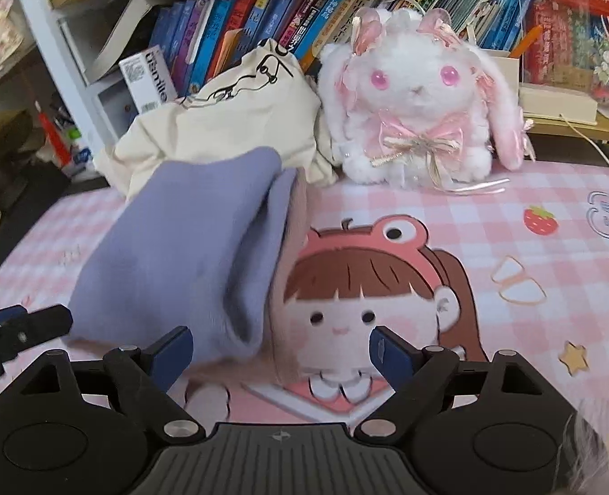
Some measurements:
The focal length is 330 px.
**Is pixel (259,468) farther from the camera than pixel (181,70)? Yes or no?**
No

**Pixel (97,323) and pixel (412,220): which of them is farther from the lens?**
Pixel (412,220)

**Tell me the distance from the viewpoint to pixel (145,391). Measure in cm. A rough figure will do.**
Roughly 7 cm

